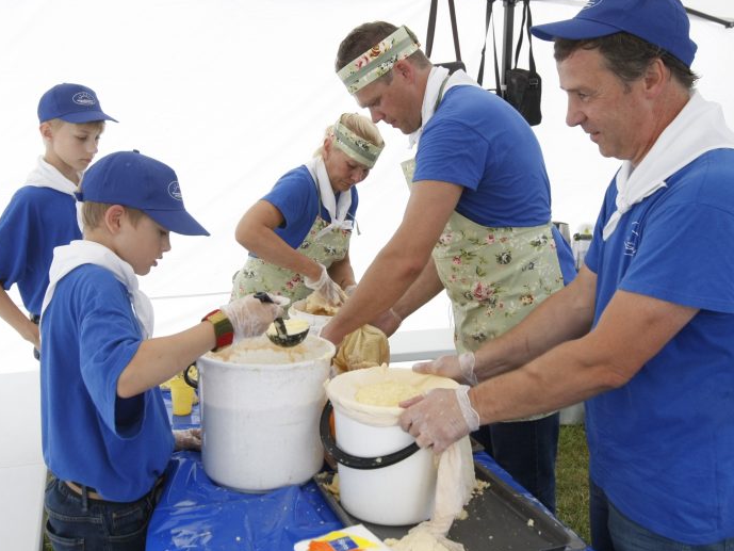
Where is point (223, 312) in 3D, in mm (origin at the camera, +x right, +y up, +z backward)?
(-357, -93, -1625)

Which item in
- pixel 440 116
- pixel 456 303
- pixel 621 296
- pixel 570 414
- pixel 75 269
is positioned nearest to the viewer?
pixel 621 296

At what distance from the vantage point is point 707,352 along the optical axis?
1351mm

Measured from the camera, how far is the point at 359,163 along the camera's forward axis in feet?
10.0

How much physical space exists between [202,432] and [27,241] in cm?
143

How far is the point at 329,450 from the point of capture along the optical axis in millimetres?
1547

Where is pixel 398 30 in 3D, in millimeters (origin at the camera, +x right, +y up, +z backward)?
(106, 807, -2136)

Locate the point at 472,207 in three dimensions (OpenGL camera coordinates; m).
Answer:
(0.36, 0.24, -2.23)

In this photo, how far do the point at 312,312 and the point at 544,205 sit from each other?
1024 millimetres

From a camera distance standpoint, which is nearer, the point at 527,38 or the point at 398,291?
the point at 398,291

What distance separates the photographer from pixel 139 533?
1738mm

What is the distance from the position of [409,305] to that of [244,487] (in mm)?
1210

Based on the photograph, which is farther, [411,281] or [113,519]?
[411,281]

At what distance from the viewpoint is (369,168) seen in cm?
314

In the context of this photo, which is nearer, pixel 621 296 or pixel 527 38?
pixel 621 296

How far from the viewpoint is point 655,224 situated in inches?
52.3

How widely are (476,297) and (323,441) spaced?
98 cm

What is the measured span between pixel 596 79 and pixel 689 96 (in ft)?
0.71

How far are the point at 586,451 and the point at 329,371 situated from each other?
3303 mm

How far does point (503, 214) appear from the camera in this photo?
7.29ft

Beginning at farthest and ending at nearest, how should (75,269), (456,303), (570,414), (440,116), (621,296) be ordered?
(570,414), (456,303), (440,116), (75,269), (621,296)

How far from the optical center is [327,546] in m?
1.23

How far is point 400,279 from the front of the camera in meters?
2.07
